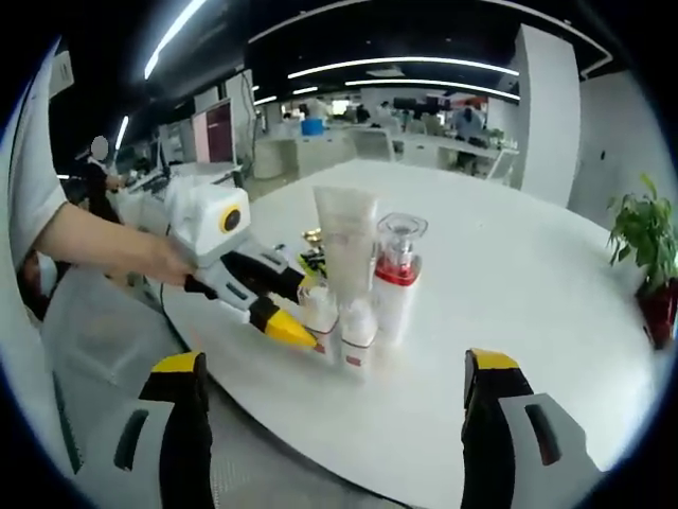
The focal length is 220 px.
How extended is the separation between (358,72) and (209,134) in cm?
506.9

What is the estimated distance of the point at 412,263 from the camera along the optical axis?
188 mm

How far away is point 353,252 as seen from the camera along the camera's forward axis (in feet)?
0.69

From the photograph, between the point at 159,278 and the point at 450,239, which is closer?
the point at 159,278

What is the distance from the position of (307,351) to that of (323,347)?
0.215 feet

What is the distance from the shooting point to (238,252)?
224mm

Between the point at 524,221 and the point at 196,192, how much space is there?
81.2cm

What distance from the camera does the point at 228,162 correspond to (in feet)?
2.09

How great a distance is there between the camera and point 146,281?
40.3cm

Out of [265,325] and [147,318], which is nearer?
[265,325]

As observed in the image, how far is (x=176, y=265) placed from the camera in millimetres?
200

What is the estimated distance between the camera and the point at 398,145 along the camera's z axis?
218.2 centimetres

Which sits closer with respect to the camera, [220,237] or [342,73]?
[220,237]

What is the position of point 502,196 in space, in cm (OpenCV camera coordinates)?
(67.7, -24.2, 70.1)

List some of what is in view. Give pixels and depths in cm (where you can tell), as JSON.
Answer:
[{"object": "tube", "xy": [344, 239], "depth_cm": 20.7}, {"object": "small bottle", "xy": [317, 308], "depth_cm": 18.4}, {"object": "potted plant", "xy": [646, 239]}, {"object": "red-collared bottle", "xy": [397, 278], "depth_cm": 18.4}]

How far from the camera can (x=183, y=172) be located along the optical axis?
2.546 feet

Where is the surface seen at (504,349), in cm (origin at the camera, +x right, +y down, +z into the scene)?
(23.2, 12.7, 22.3)

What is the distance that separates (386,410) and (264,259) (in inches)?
8.29
